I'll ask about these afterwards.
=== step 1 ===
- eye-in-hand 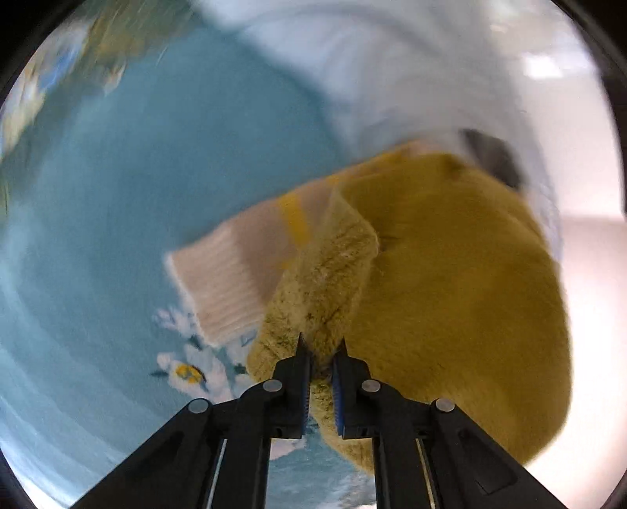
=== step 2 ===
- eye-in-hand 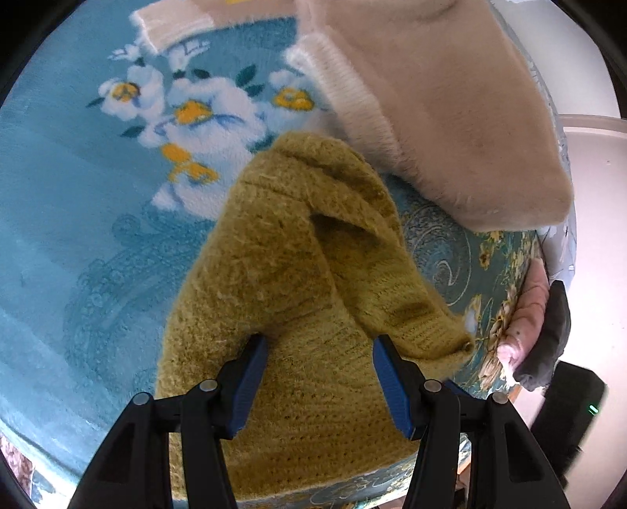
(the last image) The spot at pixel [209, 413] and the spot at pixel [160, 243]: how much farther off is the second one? 8.2 centimeters
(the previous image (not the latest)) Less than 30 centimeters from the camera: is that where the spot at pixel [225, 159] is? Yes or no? yes
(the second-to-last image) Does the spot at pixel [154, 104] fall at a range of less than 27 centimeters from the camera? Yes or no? yes
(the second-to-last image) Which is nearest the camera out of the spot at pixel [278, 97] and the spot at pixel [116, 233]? the spot at pixel [116, 233]
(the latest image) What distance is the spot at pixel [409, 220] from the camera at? 20.7 centimeters
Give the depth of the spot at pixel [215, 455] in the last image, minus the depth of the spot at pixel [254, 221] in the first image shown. -10.8 centimeters
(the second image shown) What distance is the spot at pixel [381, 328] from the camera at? 14.1 centimeters
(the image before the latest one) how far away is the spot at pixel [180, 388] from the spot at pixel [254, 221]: 13.7 centimeters
